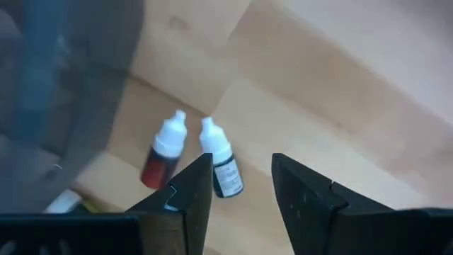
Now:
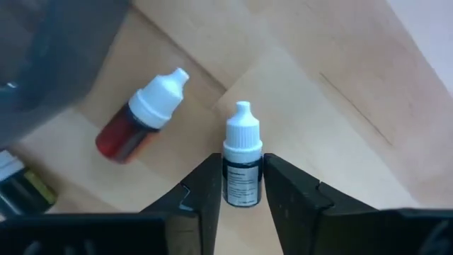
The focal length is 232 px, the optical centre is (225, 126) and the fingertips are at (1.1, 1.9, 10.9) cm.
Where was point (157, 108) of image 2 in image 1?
[171, 143]
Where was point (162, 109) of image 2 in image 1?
[175, 143]
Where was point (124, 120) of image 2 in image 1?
[155, 158]
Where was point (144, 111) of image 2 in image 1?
[164, 148]
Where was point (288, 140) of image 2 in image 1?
[263, 140]
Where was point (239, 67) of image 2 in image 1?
[213, 98]
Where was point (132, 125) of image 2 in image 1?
[160, 160]
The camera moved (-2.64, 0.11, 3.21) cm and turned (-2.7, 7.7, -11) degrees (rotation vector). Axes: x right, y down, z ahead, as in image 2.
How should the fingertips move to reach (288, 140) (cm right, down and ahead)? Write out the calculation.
Match in image 1: (263, 140)
Lens distortion: small
Corrected for the turn = (263, 140) rotated by (2.7, -7.7, 11) degrees = (229, 133)
Shift in x = 229 - 288 = -59 px
Pixels from centre = 229 - 225 = 4 px
Depth = (focal length * move right - pixels from centre * move ahead) / shift = (232 * (-2.64) - 4 * 3.21) / (-59) = (-612.48 - 12.84) / (-59) = -625.32 / (-59) = 10.6 cm
Right of the camera = (x - centre x) * depth / focal length = (288 - 225) * 10.6 / 232 = 2.9 cm
Down from the camera = (y - centre y) * depth / focal length = (140 - 126) * 10.6 / 232 = 0.6 cm
From the fingertips = (right, down, depth) - fingertips = (2.9, 0.6, 10.6) - (1.1, 1.9, 10.9) = (1.8, -1.3, -0.3) cm
Between the fingers? maybe
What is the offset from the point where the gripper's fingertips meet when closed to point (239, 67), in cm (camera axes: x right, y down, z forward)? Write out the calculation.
Match in image 1: (213, 98)
Lens distortion: small
Corrected for the turn = (213, 98) rotated by (2.7, -7.7, 11) degrees = (188, 82)
Shift in x = 188 - 239 = -51 px
Pixels from centre = 188 - 225 = -37 px
Depth = (focal length * move right - pixels from centre * move ahead) / shift = (232 * (-2.64) - (-37) * 3.21) / (-51) = (-612.48 - (-118.77)) / (-51) = -493.71 / (-51) = 9.7 cm
Right of the camera = (x - centre x) * depth / focal length = (239 - 225) * 9.7 / 232 = 0.6 cm
Down from the camera = (y - centre y) * depth / focal length = (67 - 126) * 9.7 / 232 = -2.5 cm
From the fingertips = (right, down, depth) - fingertips = (0.6, -2.5, 9.7) - (1.1, 1.9, 10.9) = (-0.5, -4.4, -1.2) cm
Between the fingers? no
